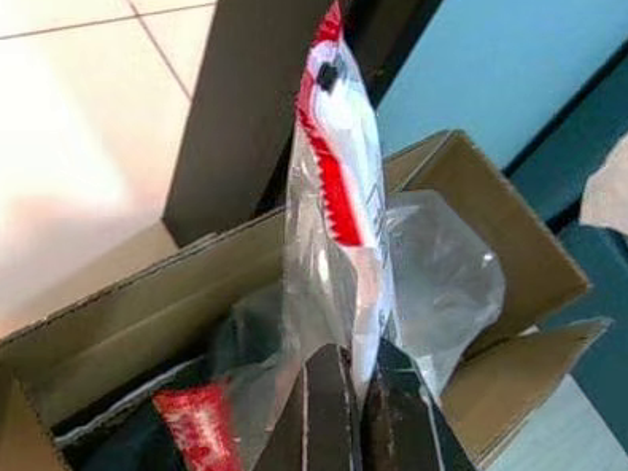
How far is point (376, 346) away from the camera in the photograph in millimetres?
87

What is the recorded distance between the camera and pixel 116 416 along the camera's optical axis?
0.52 metres

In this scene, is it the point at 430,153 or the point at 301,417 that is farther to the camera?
the point at 430,153

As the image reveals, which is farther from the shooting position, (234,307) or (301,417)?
(234,307)

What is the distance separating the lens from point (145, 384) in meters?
0.53

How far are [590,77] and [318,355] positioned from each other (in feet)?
2.62

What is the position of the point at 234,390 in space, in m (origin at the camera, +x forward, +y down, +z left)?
(0.466, 0.113, 0.058)

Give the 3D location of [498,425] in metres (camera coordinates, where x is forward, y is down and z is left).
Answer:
(0.445, 0.133, -0.129)

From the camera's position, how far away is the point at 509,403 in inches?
18.61

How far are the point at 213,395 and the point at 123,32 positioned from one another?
2.701 ft

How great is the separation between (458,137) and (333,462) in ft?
1.60

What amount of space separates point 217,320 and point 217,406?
0.09m

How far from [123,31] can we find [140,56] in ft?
0.20

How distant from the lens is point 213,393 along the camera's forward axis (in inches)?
18.24

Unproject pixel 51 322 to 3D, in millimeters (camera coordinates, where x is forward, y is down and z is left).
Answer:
(357, 48, 147)

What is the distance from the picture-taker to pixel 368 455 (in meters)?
0.08

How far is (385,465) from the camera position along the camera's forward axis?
0.238 ft

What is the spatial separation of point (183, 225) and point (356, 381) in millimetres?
708

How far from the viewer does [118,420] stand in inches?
20.36

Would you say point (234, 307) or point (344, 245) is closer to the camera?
point (344, 245)

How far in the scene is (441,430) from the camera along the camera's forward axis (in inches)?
3.02
